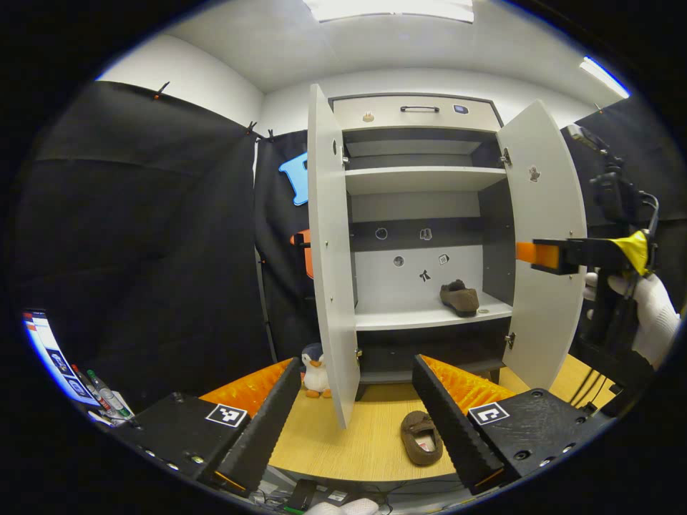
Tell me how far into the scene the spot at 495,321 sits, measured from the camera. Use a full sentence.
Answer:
The spot at 495,321 appears at a camera distance of 60.3 centimeters.
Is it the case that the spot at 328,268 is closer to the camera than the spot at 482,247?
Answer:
yes
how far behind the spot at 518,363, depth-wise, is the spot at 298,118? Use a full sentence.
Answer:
The front-to-back separation from the spot at 518,363 back to the spot at 298,118 is 116.6 centimeters.
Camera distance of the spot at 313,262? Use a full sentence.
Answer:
The spot at 313,262 appears at a camera distance of 32.2 centimeters.
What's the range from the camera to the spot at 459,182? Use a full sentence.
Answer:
The spot at 459,182 appears at a camera distance of 61.5 centimeters.
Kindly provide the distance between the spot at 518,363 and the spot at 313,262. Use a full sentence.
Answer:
The direct distance between the spot at 518,363 and the spot at 313,262 works out to 59.6 centimeters.
